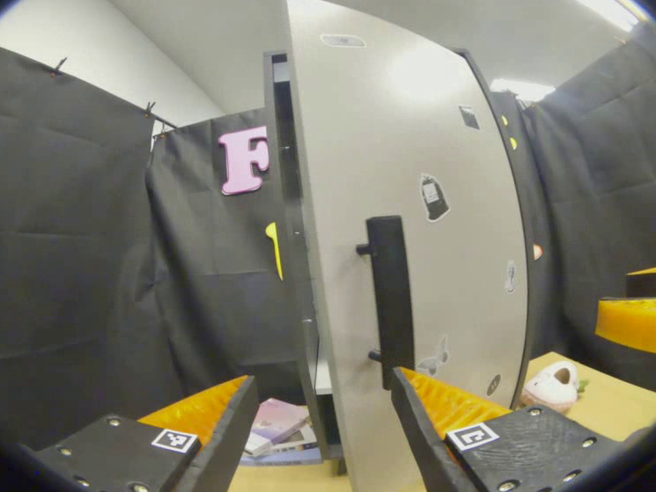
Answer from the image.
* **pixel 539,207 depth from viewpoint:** 94.7 centimetres
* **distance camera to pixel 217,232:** 109.3 centimetres
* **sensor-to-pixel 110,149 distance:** 87.7 centimetres
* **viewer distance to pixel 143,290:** 92.5 centimetres
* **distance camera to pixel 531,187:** 95.4 centimetres
